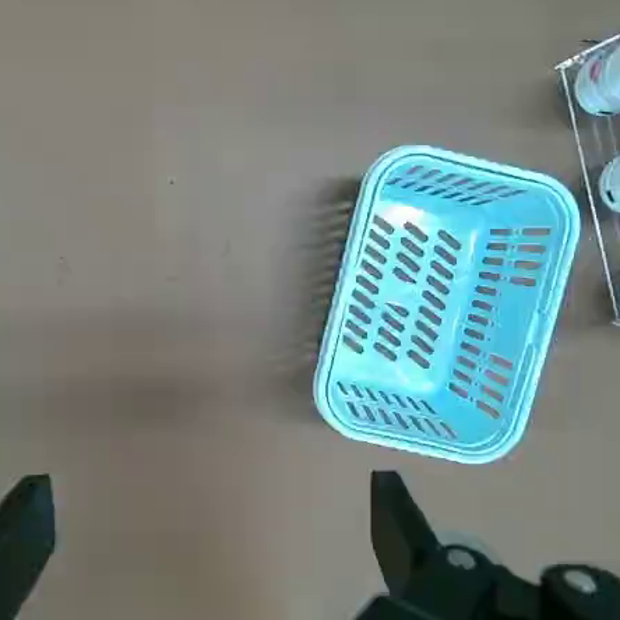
Q1. How broad is the basket?
A1. 203 mm.

Q2. Depth reading at the basket?
A2. 633 mm.

